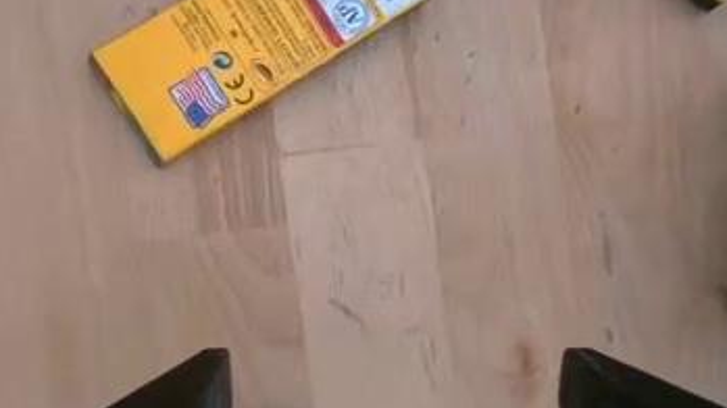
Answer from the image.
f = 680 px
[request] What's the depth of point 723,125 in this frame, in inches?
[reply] That's 10.0 inches.
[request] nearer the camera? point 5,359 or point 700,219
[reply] I'd say point 5,359.
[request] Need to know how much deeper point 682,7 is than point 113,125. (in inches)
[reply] 2.0 inches behind.
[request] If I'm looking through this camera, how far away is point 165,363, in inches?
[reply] I'd estimate 7.9 inches.
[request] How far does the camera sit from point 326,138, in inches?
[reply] The camera is 8.5 inches from point 326,138.
